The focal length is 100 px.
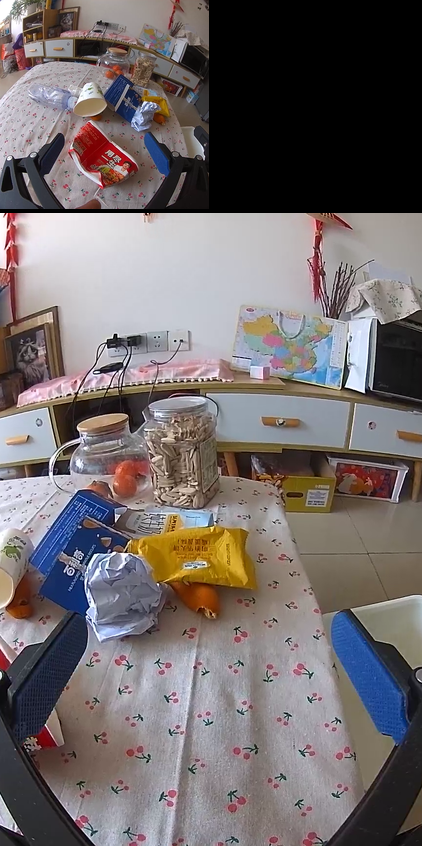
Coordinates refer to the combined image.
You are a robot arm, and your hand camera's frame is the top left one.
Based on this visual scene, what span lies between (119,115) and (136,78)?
212mm

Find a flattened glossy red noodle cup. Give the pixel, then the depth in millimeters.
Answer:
(104, 158), 162 millimeters

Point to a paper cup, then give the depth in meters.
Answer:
(90, 100), 0.216 meters

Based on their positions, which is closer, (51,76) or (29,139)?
(29,139)

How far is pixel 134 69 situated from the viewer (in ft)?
1.259

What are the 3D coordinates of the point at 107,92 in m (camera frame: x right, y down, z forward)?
(0.007, -0.032, 0.271)

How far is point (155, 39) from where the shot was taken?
80.6 centimetres

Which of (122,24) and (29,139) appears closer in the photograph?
(29,139)

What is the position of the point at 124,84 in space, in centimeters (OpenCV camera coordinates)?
(6.1, -6.1, 29.2)

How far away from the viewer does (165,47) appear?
80.7 cm

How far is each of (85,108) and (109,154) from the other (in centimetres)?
11.9

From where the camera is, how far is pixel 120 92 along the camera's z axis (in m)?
0.278

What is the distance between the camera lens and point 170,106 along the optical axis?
14.21 inches

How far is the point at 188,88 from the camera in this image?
1.017 m

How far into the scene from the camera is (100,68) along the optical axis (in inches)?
16.10

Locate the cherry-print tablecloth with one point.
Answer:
[18,122]

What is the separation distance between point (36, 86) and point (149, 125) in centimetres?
35.9

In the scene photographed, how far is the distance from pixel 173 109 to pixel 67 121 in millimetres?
999

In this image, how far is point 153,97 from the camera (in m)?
0.301

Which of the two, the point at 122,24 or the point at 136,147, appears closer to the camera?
the point at 136,147
